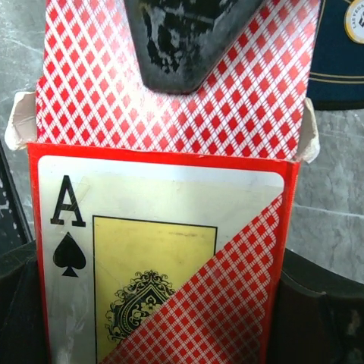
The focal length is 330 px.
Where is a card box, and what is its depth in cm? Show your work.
Position in the image: (163, 258)
Edge pixels: (38, 252), (280, 268)
Apparent size = sqrt((280 - 38)^2 + (268 - 252)^2) = 243 px
Actual size ≈ 6.2 cm
Depth = focal length * actual size / apparent size = 330 * 6.2 / 243 = 8.4 cm
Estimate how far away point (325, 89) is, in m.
0.301
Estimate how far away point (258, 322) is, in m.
0.083
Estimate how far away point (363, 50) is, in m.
0.296
